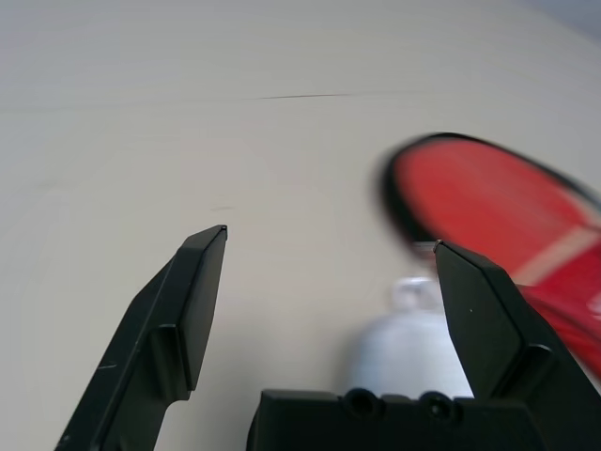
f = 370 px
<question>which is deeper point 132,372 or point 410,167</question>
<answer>Point 410,167.</answer>
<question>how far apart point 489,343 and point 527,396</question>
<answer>0.5in.</answer>
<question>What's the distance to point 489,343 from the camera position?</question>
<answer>3.6in.</answer>
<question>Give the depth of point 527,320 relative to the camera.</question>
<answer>3.3in.</answer>
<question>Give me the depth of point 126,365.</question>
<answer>2.7in.</answer>
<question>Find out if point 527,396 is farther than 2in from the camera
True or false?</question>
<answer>True.</answer>
